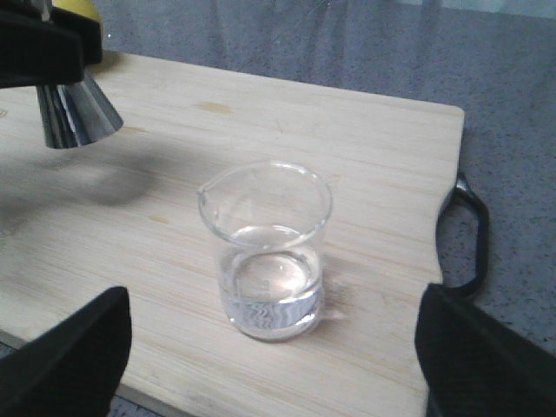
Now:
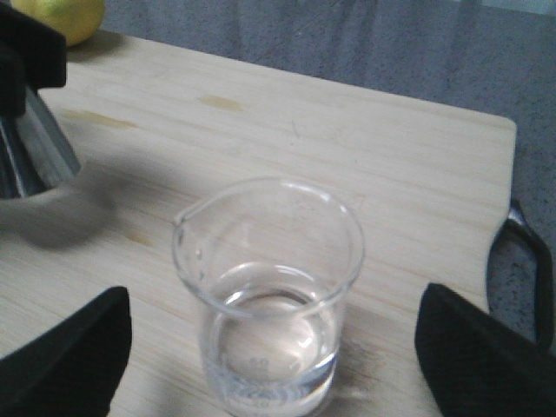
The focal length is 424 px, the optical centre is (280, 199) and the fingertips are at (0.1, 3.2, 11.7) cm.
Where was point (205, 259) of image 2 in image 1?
[221, 218]
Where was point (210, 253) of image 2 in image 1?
[223, 215]
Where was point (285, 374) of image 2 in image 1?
[282, 298]
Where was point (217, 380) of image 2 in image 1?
[233, 308]
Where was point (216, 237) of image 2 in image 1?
[227, 204]
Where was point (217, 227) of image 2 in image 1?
[227, 198]
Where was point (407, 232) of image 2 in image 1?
[373, 201]
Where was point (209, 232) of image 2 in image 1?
[222, 201]
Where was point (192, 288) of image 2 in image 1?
[217, 233]
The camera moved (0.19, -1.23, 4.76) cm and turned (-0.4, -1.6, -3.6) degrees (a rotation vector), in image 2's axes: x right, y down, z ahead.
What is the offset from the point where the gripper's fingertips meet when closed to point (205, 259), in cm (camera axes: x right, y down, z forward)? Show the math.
In image 1: (221, 218)
Lens distortion: small
Without the rotation = (221, 218) rotated by (0.4, 1.6, 3.6) degrees = (232, 212)
Disparity in y = 212 − 259 = -47 px
Pixels from centre = 212 − 199 = 13 px
Depth = (focal length × move down − pixels from centre × move ahead) ÷ disparity = (424 × (-1.23) − 13 × 4.76) ÷ (-47) = (-521.52 − 61.88) ÷ (-47) = -583.4 ÷ (-47) = 12.4 cm
Right of the camera = (x − centre x) × depth ÷ focal length = (205 − 280) × 12.4 ÷ 424 = -2.2 cm
Down from the camera = (y − centre y) × depth ÷ focal length = (259 − 199) × 12.4 ÷ 424 = 1.8 cm
Offset = (right, down, depth) − fingertips = (-2.2, 1.8, 12.4) − (0.1, 3.2, 11.7) = (-2.3, -1.4, 0.7) cm
Between the fingers? maybe
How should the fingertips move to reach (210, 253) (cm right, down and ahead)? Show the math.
In image 1: (223, 215)
Lens distortion: small
Without the rotation = (223, 215) rotated by (0.4, 1.6, 3.6) degrees = (234, 209)
Disparity in y = 209 − 253 = -44 px
Pixels from centre = 209 − 199 = 10 px
Depth = (focal length × move down − pixels from centre × move ahead) ÷ disparity = (424 × (-1.23) − 10 × 4.76) ÷ (-44) = (-521.52 − 47.6) ÷ (-44) = -569.12 ÷ (-44) = 12.9 cm
Right of the camera = (x − centre x) × depth ÷ focal length = (210 − 280) × 12.9 ÷ 424 = -2.1 cm
Down from the camera = (y − centre y) × depth ÷ focal length = (253 − 199) × 12.9 ÷ 424 = 1.6 cm
Offset = (right, down, depth) − fingertips = (-2.1, 1.6, 12.9) − (0.1, 3.2, 11.7) = (-2.2, -1.6, 1.2) cm
Between the fingers? no
